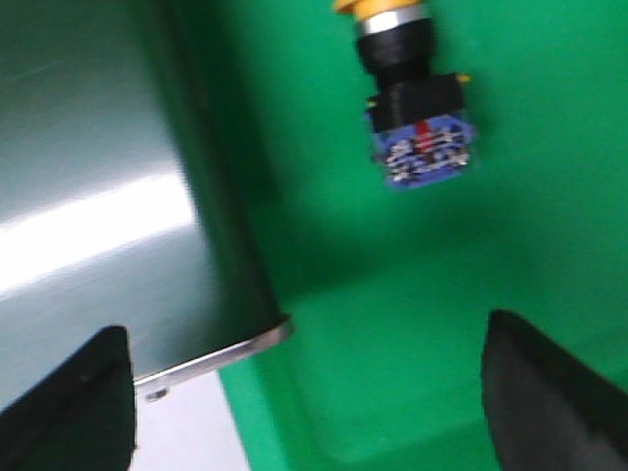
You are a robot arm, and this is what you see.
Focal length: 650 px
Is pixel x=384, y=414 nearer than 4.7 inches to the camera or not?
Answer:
nope
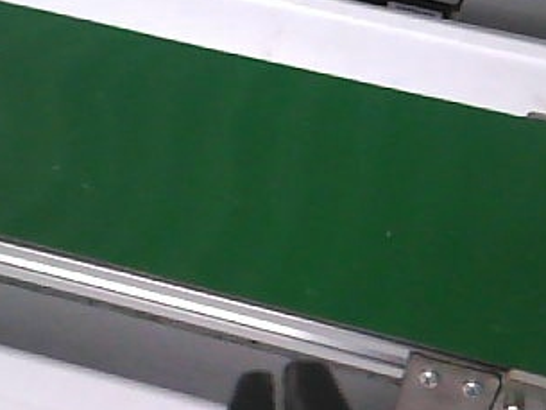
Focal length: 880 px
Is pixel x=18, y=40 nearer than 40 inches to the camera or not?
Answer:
yep
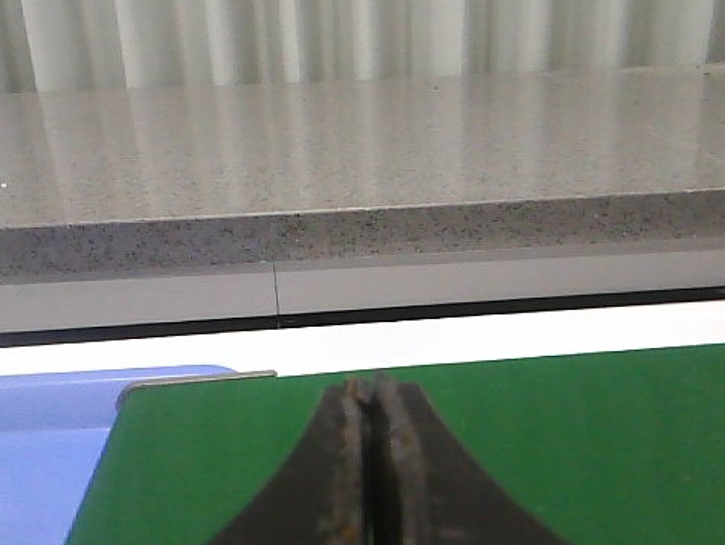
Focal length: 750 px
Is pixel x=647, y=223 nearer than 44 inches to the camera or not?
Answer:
yep
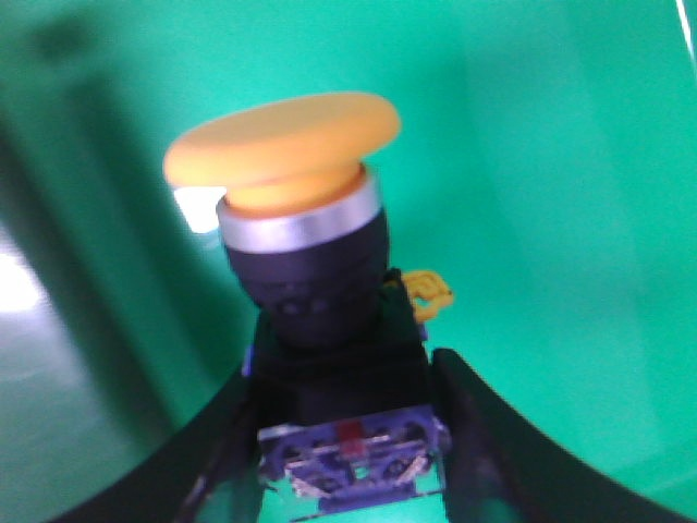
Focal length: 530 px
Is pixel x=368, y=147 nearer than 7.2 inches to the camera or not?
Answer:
yep
